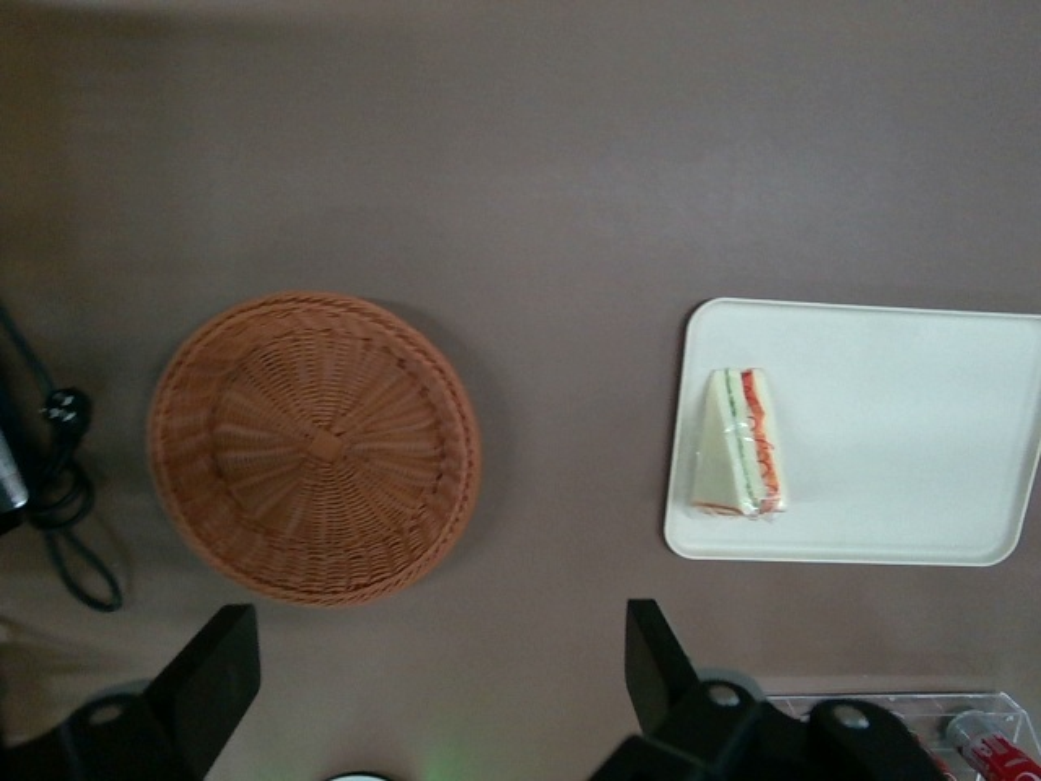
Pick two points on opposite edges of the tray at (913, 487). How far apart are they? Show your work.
Physical span ≈ 26.9 cm
Opposite edges: (847, 562), (861, 305)
Span in the image = √((861 − 847)² + (562 − 305)²) = 257 px
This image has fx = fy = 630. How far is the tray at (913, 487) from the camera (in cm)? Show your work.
Depth = focal length × physical span / span in the image = 630 × 26.9 / 257 = 65.9 cm
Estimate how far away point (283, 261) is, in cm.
57.1
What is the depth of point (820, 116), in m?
0.558
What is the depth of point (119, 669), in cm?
66.1
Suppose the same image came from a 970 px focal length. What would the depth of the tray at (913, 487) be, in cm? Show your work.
Depth = focal length × physical span / span in the image = 970 × 26.9 / 257 = 101.5 cm
